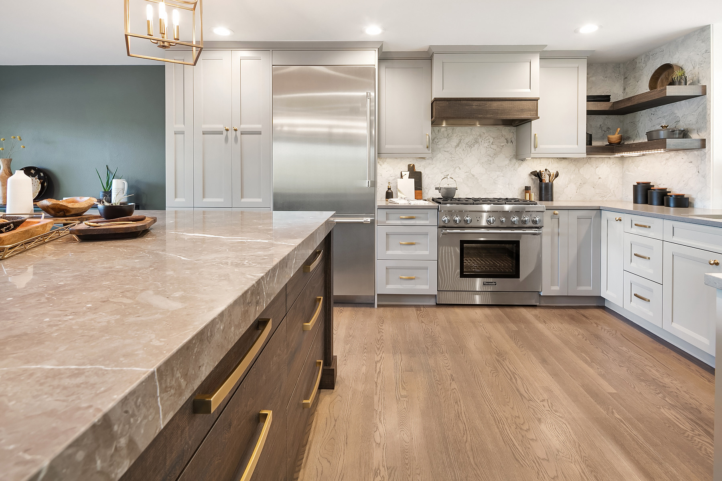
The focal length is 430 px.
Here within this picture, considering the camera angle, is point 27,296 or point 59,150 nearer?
point 27,296

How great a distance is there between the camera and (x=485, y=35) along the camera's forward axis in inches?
138

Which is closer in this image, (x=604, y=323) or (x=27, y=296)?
(x=27, y=296)

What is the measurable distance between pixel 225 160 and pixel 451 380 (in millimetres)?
2698

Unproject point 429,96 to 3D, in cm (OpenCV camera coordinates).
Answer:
(64, -133, 394)

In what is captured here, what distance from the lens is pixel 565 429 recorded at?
1.83 m

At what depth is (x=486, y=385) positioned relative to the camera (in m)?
2.25

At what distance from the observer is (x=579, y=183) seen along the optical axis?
14.1 feet

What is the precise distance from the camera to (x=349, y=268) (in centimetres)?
380

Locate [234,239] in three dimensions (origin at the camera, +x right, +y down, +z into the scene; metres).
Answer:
(-0.38, 0.00, 1.27)

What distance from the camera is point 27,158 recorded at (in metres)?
4.50

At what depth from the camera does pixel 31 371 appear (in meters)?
0.37

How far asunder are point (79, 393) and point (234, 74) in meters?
3.84

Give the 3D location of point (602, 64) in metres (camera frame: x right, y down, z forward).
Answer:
(2.39, -1.74, 4.21)

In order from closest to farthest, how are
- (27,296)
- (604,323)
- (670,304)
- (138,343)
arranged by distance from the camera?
(138,343)
(27,296)
(670,304)
(604,323)

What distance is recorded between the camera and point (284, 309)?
112 cm

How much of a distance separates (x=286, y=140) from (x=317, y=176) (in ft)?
1.37

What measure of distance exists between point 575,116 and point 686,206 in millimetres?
1217

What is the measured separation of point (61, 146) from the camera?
452cm

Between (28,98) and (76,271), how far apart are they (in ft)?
16.2

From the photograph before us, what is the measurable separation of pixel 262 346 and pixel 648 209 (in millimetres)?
3251

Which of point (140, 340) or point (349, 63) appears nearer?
point (140, 340)

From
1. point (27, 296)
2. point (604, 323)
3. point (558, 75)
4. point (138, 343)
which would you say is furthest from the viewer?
point (558, 75)
